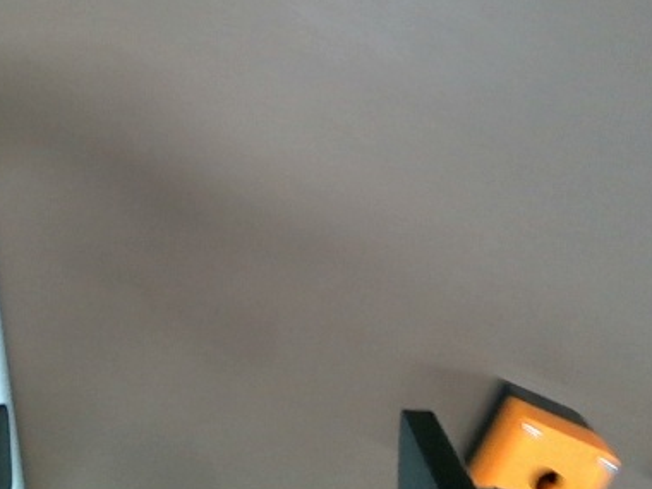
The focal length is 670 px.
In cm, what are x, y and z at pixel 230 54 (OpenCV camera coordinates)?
(-7.2, -14.4, 48.7)

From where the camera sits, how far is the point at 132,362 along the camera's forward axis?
0.555 m

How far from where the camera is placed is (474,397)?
0.568m

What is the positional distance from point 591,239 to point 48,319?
44.0cm

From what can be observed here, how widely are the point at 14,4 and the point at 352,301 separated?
1.153ft

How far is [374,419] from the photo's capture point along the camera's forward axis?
0.573 metres

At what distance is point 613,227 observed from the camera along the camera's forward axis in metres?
0.531

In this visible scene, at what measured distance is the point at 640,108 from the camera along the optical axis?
1.660 ft

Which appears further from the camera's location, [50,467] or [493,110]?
[50,467]

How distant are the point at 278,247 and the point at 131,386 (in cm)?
17.7

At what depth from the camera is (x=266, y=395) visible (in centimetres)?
56.5

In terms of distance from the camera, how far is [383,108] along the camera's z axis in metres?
0.502

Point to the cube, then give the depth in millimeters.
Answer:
(543, 460), 518 millimeters

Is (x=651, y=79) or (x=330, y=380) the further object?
(x=330, y=380)

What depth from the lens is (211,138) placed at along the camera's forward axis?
50.4 centimetres

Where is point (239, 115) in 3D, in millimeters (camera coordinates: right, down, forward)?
(-67, -99, 500)

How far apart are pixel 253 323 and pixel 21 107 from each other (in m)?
0.254

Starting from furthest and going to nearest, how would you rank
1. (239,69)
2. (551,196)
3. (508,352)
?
(508,352) → (551,196) → (239,69)
